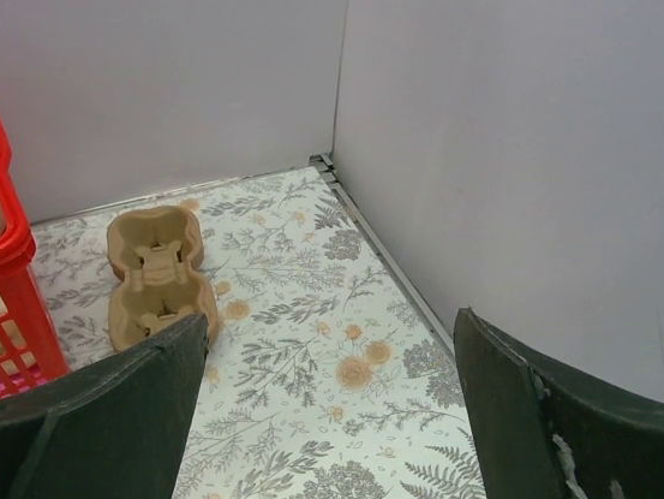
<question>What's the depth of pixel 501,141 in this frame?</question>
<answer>45.5 centimeters</answer>
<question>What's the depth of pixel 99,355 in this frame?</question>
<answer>51.3 centimeters</answer>
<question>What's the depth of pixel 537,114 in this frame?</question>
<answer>40.9 centimeters</answer>
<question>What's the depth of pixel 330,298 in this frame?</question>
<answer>59.6 centimeters</answer>
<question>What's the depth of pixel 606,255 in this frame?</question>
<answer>37.9 centimeters</answer>
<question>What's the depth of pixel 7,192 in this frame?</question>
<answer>33.1 centimeters</answer>
